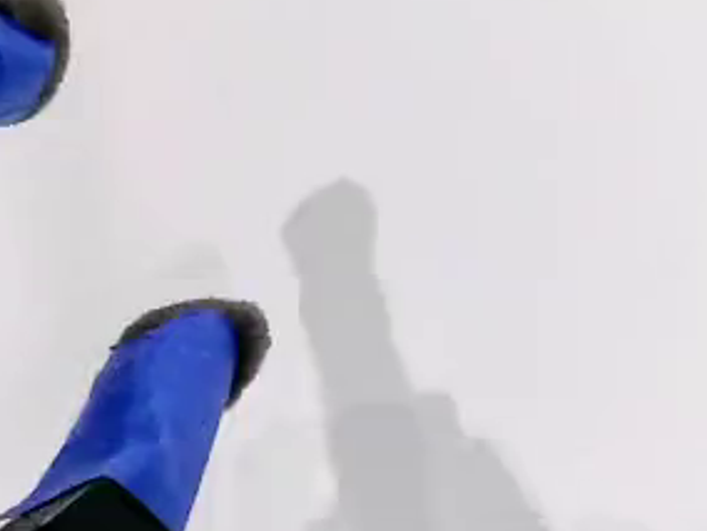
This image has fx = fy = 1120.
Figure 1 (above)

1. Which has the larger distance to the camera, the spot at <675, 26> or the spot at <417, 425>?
The spot at <417, 425>
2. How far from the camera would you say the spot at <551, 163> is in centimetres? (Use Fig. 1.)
About 17.1 centimetres
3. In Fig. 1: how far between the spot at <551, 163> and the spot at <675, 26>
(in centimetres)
About 2.7 centimetres
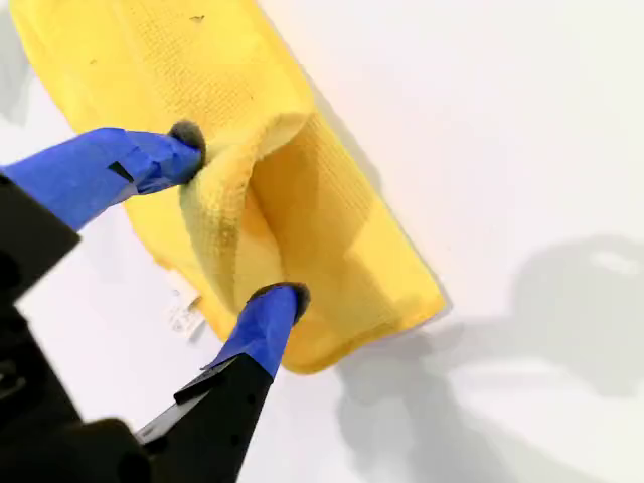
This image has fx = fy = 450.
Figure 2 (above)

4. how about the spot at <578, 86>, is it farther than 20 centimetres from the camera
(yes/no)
No
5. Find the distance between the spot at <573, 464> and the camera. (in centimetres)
About 17.6 centimetres
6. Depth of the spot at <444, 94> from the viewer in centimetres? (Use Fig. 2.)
About 16.3 centimetres
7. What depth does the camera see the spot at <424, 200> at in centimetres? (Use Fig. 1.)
About 18.3 centimetres
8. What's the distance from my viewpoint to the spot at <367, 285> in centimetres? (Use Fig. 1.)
About 18.7 centimetres
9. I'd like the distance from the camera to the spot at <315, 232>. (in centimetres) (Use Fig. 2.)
About 18.6 centimetres
